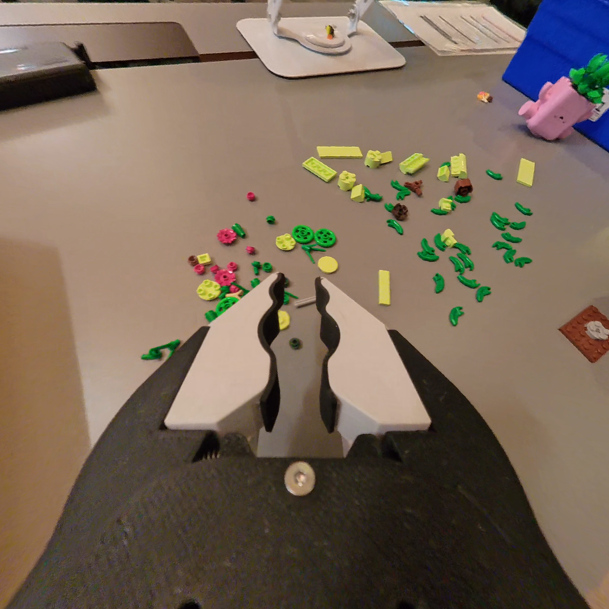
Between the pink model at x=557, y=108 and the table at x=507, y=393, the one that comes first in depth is the table.
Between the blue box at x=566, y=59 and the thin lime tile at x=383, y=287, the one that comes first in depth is the thin lime tile.
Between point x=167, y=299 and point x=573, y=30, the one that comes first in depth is point x=167, y=299.
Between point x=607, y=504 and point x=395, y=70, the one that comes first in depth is point x=607, y=504.
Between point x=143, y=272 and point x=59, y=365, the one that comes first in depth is point x=59, y=365.
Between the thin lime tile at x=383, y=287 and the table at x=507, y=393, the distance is 115 millimetres.
